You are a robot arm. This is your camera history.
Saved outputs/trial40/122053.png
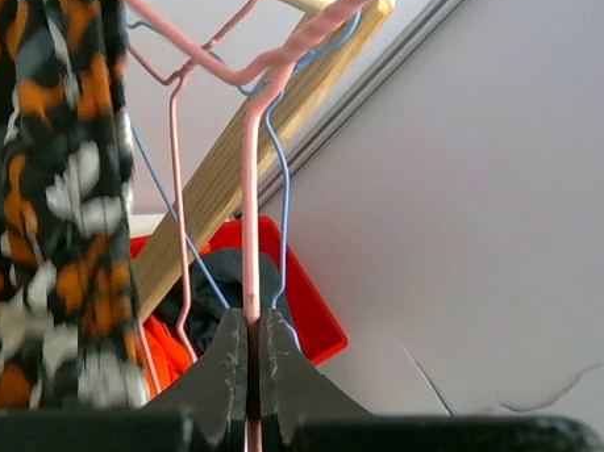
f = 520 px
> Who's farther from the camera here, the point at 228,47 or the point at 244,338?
the point at 228,47
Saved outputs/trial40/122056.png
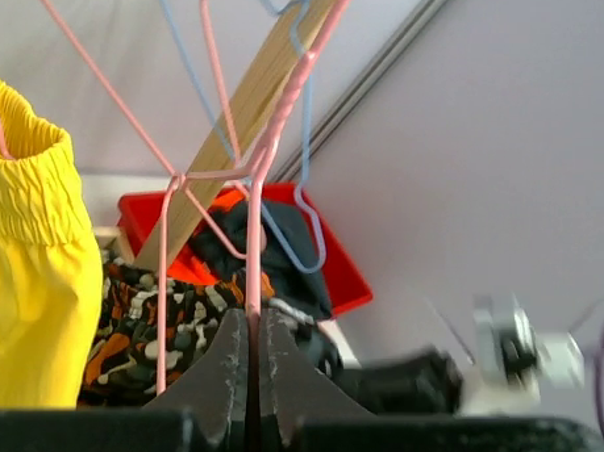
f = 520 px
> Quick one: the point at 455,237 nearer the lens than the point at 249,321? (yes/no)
no
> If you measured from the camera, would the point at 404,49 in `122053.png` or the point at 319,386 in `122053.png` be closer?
the point at 319,386 in `122053.png`
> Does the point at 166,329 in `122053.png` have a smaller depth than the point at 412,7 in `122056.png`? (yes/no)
yes
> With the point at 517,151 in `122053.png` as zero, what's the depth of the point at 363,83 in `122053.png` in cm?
approximately 12.7cm
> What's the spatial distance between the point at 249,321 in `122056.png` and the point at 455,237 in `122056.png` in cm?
approximately 84.6cm
